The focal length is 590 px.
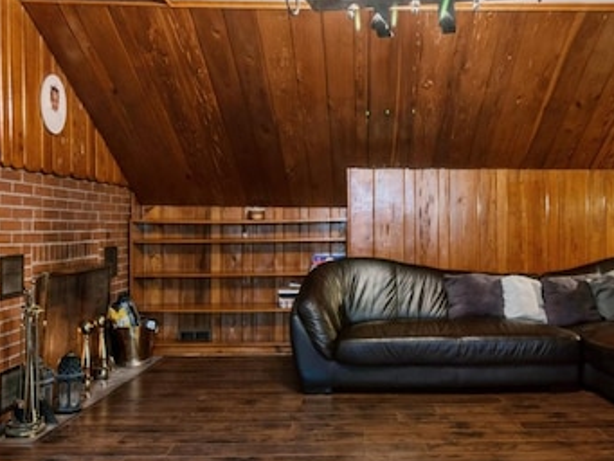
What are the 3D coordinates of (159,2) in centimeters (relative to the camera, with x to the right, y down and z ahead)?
(-83, -130, 355)

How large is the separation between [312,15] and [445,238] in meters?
2.24

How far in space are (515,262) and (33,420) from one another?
366 cm

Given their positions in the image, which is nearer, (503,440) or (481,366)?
(503,440)

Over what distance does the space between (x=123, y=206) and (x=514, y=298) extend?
3314mm

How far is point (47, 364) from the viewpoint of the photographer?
399 centimetres

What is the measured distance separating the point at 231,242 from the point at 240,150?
38.1 inches

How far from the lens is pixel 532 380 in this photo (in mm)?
3725

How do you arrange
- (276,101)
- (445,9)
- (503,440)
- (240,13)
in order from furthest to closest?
(276,101) > (240,13) > (503,440) > (445,9)

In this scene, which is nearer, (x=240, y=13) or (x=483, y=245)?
(x=240, y=13)

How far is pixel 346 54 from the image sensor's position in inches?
152

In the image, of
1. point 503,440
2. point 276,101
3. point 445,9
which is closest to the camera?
point 445,9

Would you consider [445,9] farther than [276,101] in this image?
No

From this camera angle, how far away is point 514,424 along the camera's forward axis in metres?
3.10

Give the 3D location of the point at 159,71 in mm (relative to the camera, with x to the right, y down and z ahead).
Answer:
(-948, -1047, 4070)

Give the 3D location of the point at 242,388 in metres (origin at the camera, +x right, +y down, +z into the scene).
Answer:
(-0.42, 1.07, 4.11)

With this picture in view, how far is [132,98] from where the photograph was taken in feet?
14.1

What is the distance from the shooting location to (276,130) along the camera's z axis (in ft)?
15.0

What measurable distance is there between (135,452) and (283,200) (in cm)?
285

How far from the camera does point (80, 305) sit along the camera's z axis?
14.4ft

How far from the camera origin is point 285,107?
14.2 ft

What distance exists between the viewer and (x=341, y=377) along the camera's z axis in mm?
3876

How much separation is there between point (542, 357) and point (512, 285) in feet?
2.65
